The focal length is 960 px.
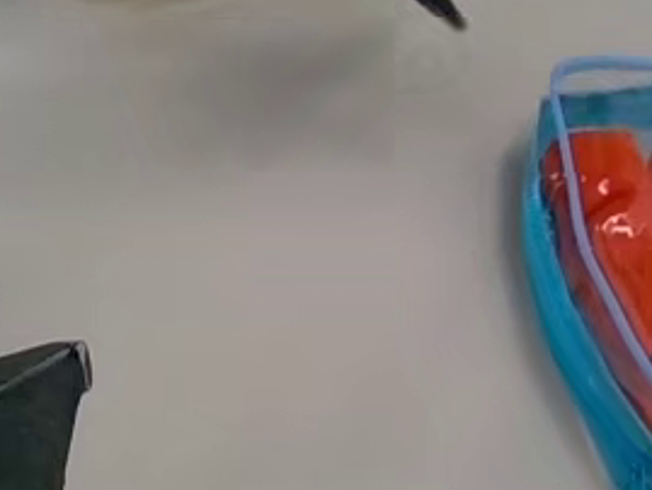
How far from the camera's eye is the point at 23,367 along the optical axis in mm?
88

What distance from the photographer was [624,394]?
10.87 inches

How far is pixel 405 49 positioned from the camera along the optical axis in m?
0.480

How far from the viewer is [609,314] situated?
29.4cm

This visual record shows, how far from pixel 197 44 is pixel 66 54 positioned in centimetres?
6.0

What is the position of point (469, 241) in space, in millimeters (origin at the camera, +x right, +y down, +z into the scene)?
(53, -1, 354)

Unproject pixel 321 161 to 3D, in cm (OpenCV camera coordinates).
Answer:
(-0.2, -3.4, 39.2)

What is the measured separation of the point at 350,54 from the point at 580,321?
0.732 feet

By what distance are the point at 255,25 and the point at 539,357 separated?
0.254 metres

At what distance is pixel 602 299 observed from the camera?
298 mm

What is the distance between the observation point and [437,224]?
0.362m

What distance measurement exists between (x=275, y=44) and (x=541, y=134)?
6.31 inches

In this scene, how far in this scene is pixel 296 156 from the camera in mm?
392

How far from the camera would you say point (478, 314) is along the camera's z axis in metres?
0.321

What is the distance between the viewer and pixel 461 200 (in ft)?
1.233

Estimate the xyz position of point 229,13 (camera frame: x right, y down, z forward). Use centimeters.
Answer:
(-4.9, -11.7, 49.2)

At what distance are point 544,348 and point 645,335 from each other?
0.112 feet
